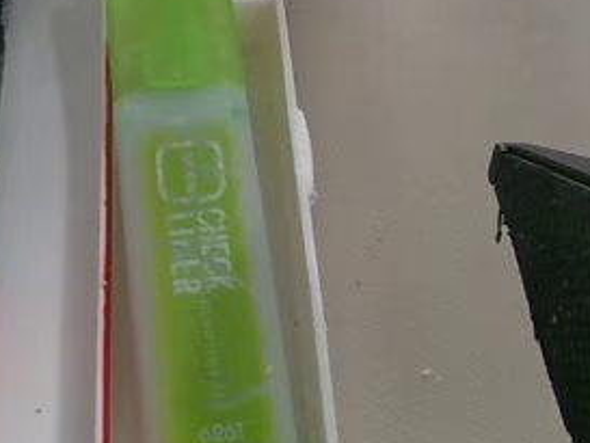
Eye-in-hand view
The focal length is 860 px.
Q1. Estimate depth: the green marker at (199, 238). (in cm)
A1. 15.3 cm

Q2. In this picture, how far from the camera is pixel (117, 368) in cm?
A2. 15.6 cm

Q3. From pixel (340, 329), how far is the green marker at (199, 238) in cm?
A3. 3.2 cm

Q4. Pixel (178, 70) is it farther from camera than pixel (318, 35)? True or false?
A4. false

Q5. Estimate the distance between the camera and pixel (98, 238). (in cm)
A5. 16.7 cm

Q6. How far away does pixel (33, 20) sit from the point where this was shot in cm?
A6. 18.6 cm

